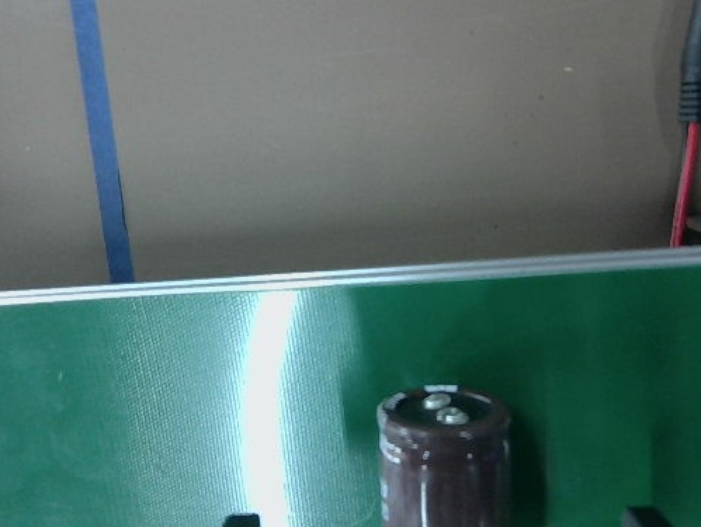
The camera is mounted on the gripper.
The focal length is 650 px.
<question>The spot at pixel <601, 315> or the spot at pixel <423, 256>, which one's closer?</question>
<answer>spot at pixel <601, 315></answer>
<question>Point to a capacitor.</question>
<answer><446, 515></answer>
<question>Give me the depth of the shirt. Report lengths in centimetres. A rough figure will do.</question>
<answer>Shirt not visible.</answer>
